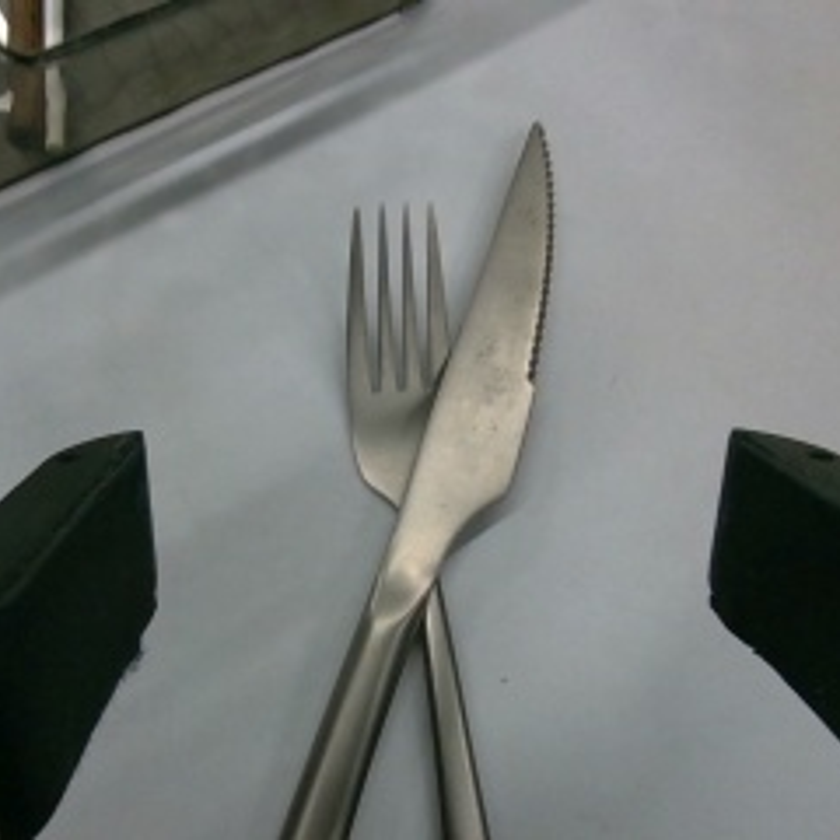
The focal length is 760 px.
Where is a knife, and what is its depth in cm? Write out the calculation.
Location: (484, 397)
Opposite edges: (409, 480), (485, 507)
Span in pixels = sqrt((485 - 409)^2 + (507 - 480)^2) = 81 px
Real span: about 1.7 cm
Depth = focal length * real span / span in pixels = 760 * 1.7 / 81 = 16.0 cm
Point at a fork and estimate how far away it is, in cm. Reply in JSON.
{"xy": [393, 393], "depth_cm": 17.0}
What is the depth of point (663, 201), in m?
0.195
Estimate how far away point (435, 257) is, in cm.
18.4
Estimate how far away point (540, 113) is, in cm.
20.1
